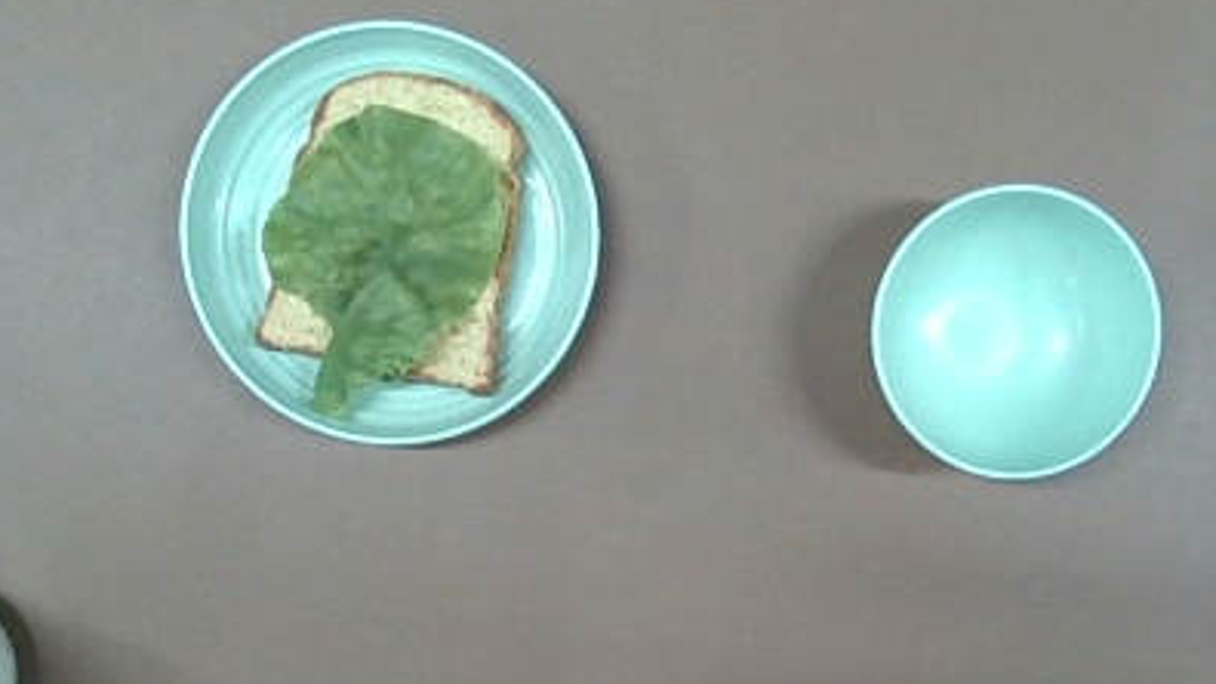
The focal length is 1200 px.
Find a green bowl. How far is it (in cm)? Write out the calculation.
Position in the image: (1017, 328)
Edge pixels: (1015, 186), (1015, 479)
Apparent size = 479 - 186 = 293 px
Real size ~ 13.7 cm
Distance from the camera = focal length * real size / apparent size = 1200 * 13.7 / 293 = 56.1 cm
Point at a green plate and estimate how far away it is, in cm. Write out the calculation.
Position in the image: (250, 143)
Edge pixels: (390, 23), (390, 445)
Apparent size = 445 - 23 = 422 px
Real size ~ 20.1 cm
Distance from the camera = focal length * real size / apparent size = 1200 * 20.1 / 422 = 57.2 cm
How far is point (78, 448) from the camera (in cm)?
59.8
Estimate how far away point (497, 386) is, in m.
0.587
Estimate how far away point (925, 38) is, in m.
0.591
